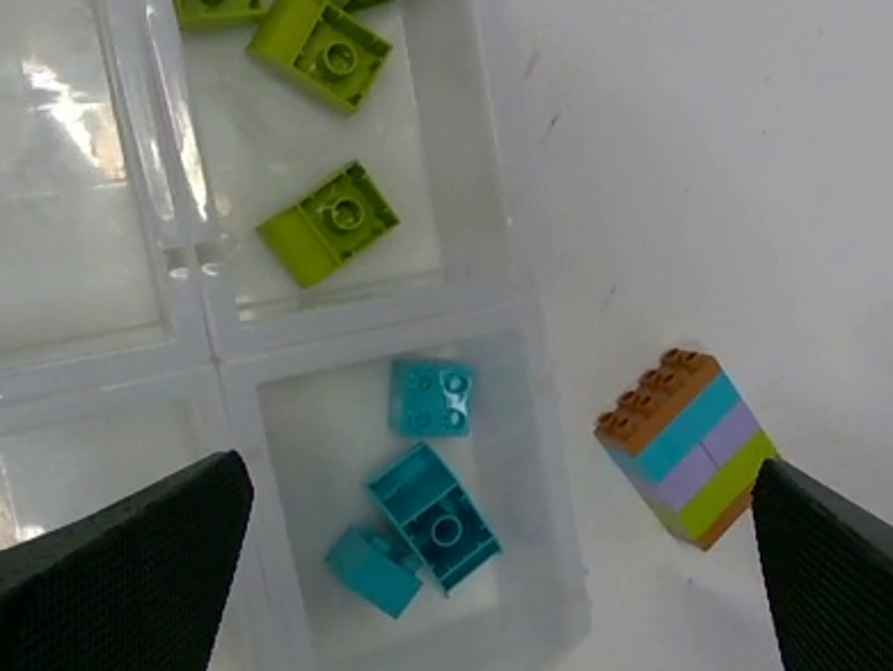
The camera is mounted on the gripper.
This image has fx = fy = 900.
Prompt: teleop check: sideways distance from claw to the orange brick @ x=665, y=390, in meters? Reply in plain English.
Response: The off-center distance of the orange brick @ x=665, y=390 from the gripper centerline is 0.068 meters right.

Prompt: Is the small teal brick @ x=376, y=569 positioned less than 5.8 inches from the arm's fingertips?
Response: no

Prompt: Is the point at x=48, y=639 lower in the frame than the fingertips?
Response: Yes.

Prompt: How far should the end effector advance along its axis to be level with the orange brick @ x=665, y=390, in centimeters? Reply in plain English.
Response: Counting only the direction the gripper points, the orange brick @ x=665, y=390 is ahead of the jaw tips by 18.6 centimeters.

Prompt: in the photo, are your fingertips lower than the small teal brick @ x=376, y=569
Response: No.

